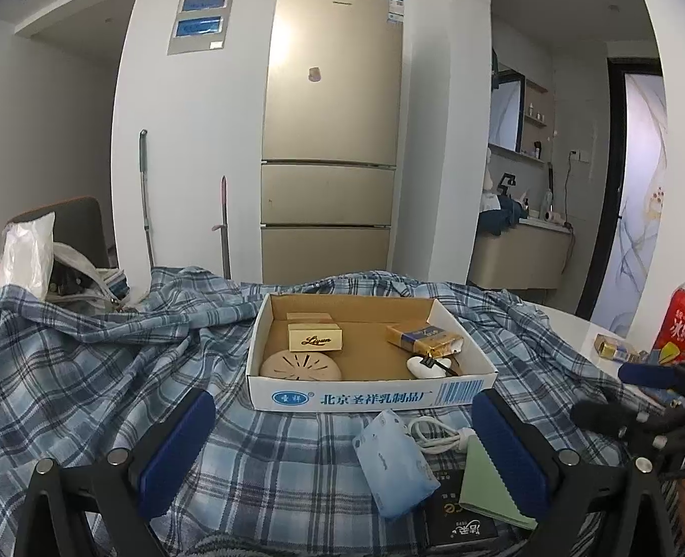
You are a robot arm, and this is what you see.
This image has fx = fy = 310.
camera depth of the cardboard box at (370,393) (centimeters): 26
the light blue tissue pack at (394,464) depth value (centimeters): 18
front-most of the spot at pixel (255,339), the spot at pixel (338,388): spot at pixel (338,388)
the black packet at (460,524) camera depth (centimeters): 14
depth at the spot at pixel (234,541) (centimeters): 12
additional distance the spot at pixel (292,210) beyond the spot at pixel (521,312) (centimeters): 75
